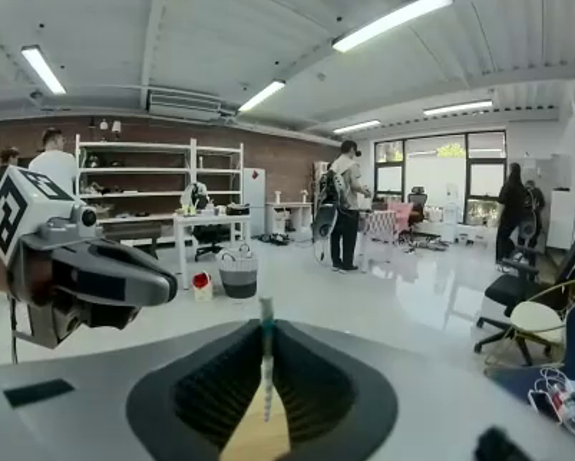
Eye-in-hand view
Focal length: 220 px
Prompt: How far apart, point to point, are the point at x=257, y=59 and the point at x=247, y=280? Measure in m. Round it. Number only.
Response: 3.0

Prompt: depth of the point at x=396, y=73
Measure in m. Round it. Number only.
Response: 2.8

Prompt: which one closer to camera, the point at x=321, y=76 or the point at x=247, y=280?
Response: point at x=247, y=280

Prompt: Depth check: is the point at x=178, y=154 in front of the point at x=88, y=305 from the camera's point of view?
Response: no

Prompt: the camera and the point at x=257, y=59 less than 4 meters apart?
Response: yes

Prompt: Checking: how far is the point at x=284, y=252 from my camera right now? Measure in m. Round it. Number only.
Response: 4.0

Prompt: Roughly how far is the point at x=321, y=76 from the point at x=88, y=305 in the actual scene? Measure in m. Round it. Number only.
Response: 4.0

